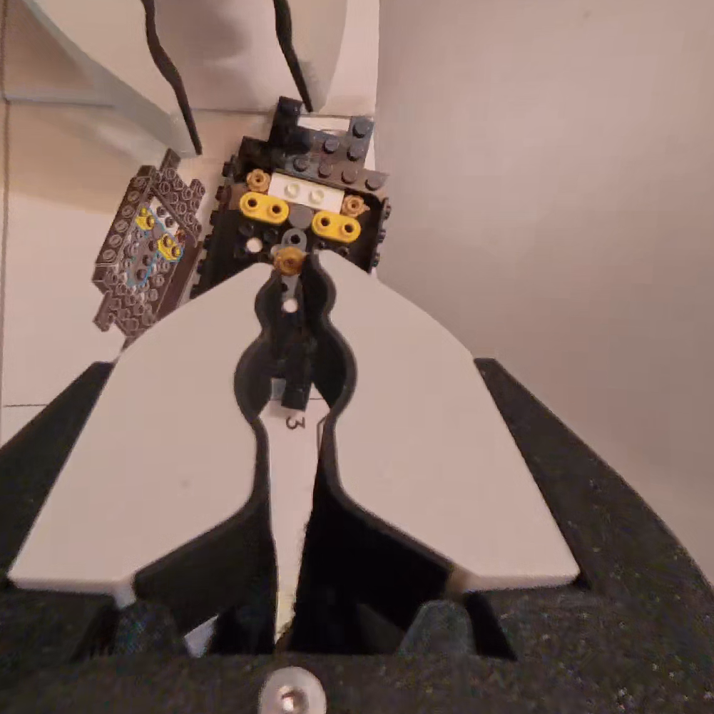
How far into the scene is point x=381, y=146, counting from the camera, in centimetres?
Estimated at 19.7 centimetres.
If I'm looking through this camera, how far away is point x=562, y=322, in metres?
Looks like 0.210 metres.
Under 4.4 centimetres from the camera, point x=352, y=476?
No.
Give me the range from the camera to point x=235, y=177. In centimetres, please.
About 17.9 centimetres.
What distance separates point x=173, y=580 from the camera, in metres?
The depth is 0.066 metres.
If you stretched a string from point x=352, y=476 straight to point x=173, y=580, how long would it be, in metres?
Roughly 0.025 metres in a straight line.
